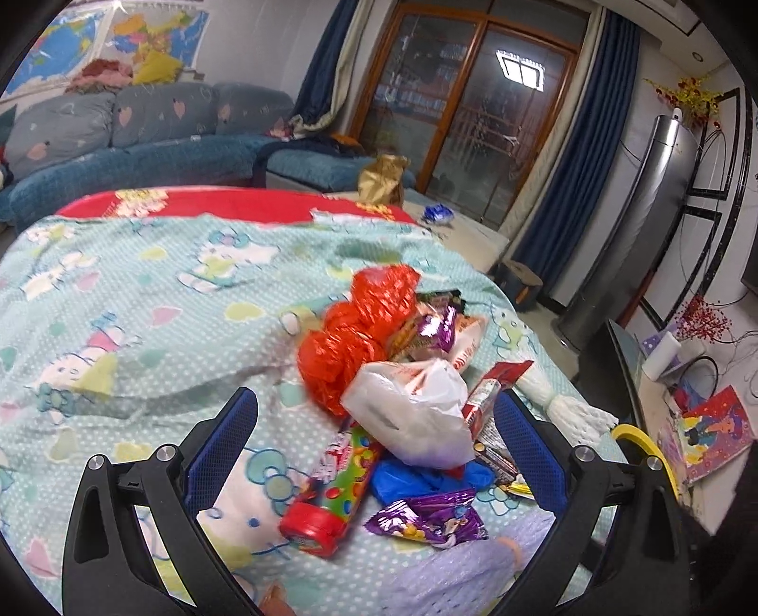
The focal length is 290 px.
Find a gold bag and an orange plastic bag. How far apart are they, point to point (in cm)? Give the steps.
Gold bag: pixel (383, 177), depth: about 94.5 cm
Orange plastic bag: pixel (359, 326), depth: about 21.2 cm
Difference in the image plane: about 47.9 cm
Depth difference = 94.5 - 21.2 = 73.3 cm
Distance = sqrt(difference in the image plane^2 + depth difference^2) = sqrt(47.9^2 + 73.3^2) = 87.6 cm
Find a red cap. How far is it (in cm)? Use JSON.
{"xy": [314, 527], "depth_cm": 10.6}
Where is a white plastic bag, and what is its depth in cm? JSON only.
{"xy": [417, 412], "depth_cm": 13.3}
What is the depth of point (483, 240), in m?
1.304
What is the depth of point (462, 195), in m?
2.277
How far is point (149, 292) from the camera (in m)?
0.214
